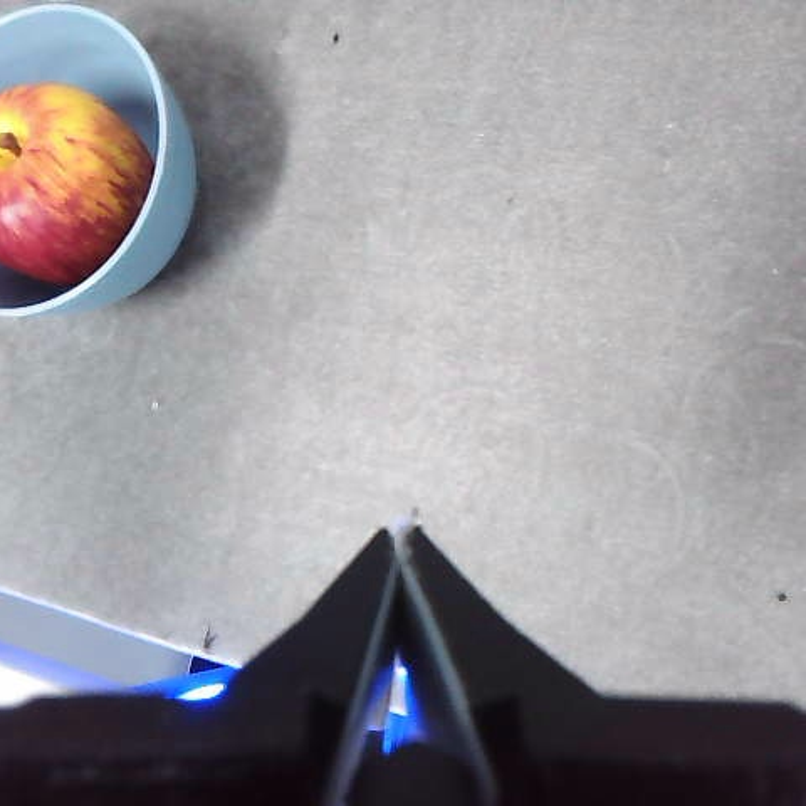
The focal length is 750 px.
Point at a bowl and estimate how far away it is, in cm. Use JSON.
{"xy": [168, 187], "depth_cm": 27.5}
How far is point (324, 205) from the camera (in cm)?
30.9
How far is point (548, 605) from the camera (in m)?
0.269
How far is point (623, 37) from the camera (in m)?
0.284
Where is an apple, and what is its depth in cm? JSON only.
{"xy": [46, 183], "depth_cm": 27.2}
